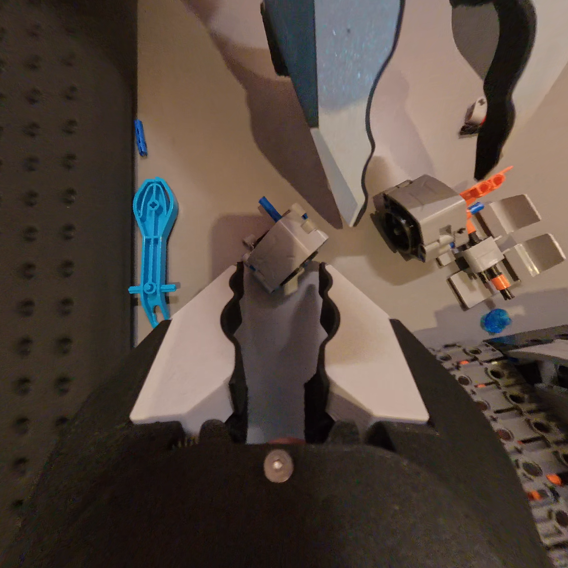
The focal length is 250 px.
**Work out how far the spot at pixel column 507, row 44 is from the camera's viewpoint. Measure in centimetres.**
9.4 cm

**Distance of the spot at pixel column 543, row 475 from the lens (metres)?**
0.092 m

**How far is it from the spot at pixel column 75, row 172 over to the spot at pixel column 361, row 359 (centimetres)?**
19.1 cm

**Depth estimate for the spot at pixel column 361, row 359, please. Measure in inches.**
3.0 in

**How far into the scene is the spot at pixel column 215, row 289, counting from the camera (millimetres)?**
108 mm

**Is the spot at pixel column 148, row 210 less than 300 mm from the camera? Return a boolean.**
true

